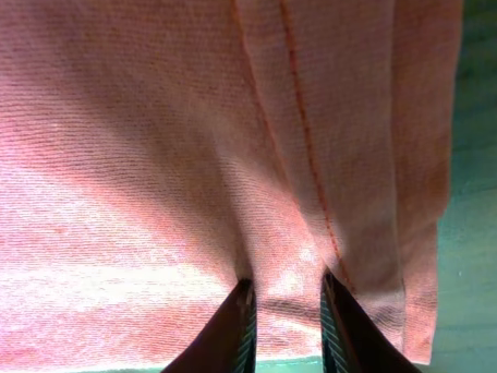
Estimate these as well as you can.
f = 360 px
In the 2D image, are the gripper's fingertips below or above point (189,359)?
In the 2D image, the gripper's fingertips are above point (189,359).
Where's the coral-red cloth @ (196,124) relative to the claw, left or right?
Left, no doubt.
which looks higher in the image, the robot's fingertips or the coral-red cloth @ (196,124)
In the image, the coral-red cloth @ (196,124) appears higher than the robot's fingertips.
